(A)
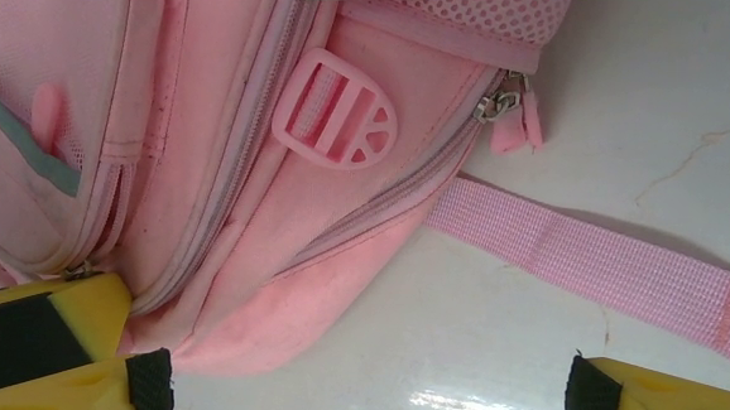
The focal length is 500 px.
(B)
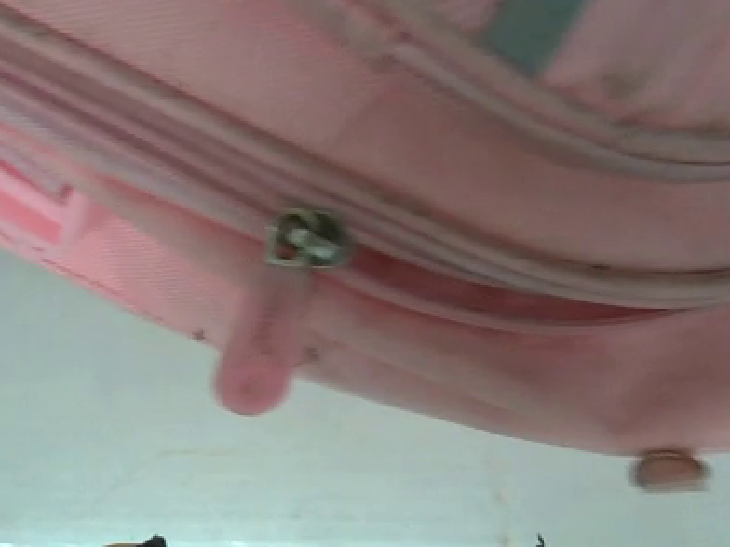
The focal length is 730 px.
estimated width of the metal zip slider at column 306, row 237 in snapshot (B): 1.3 centimetres.
